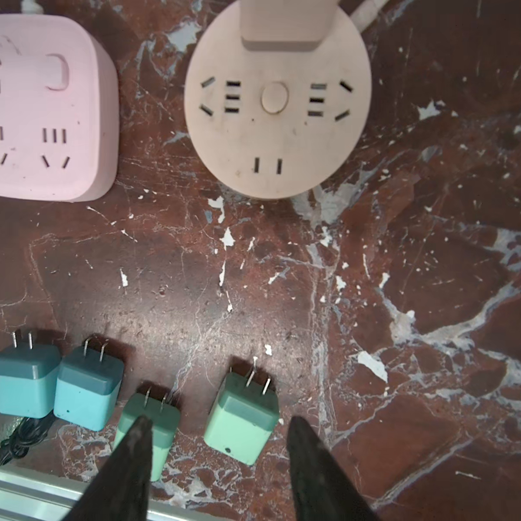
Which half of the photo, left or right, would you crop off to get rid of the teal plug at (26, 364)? left
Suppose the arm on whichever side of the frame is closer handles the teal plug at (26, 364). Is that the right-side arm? no
